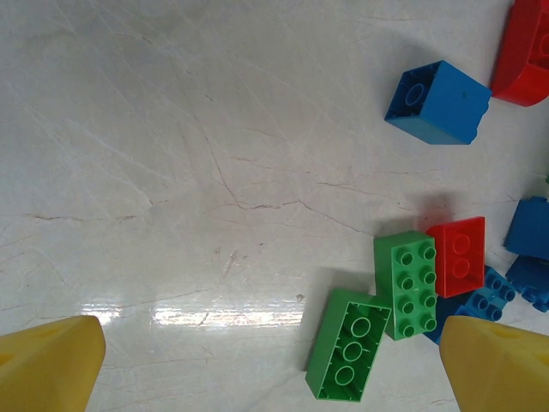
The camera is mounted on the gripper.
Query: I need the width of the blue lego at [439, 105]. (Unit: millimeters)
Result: 49 millimeters
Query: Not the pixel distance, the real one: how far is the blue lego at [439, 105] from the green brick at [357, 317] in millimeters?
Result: 126 millimeters
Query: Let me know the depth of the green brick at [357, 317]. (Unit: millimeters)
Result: 197 millimeters
